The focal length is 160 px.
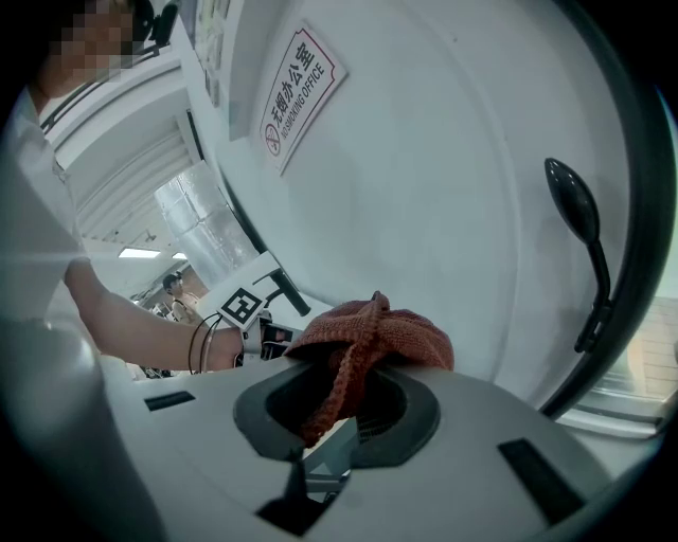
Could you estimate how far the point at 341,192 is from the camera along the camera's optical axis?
8.39 inches

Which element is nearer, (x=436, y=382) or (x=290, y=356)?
(x=436, y=382)

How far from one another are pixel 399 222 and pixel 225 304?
0.289m

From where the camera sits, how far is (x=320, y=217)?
295mm

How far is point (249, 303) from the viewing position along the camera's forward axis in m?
0.250

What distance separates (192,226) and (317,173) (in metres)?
0.897

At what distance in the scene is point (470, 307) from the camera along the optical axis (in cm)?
15.2

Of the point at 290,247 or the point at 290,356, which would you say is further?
the point at 290,247

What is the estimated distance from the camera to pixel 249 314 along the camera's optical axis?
0.238 metres

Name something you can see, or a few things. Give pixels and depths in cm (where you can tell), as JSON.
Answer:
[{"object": "black spoon", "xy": [577, 206]}, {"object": "red-brown knitted cloth", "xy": [374, 330], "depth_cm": 8.5}]

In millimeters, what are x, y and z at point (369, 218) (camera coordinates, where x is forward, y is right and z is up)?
(205, 41, 69)

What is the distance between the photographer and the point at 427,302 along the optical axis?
0.206 m

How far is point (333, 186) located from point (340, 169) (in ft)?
0.108

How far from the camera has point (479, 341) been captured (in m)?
0.162

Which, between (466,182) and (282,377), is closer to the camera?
(282,377)

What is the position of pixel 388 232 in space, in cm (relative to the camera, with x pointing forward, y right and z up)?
(19.5, 6.3, 4.8)

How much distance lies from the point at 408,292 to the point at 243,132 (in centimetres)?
52.1

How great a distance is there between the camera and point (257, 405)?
0.045 metres
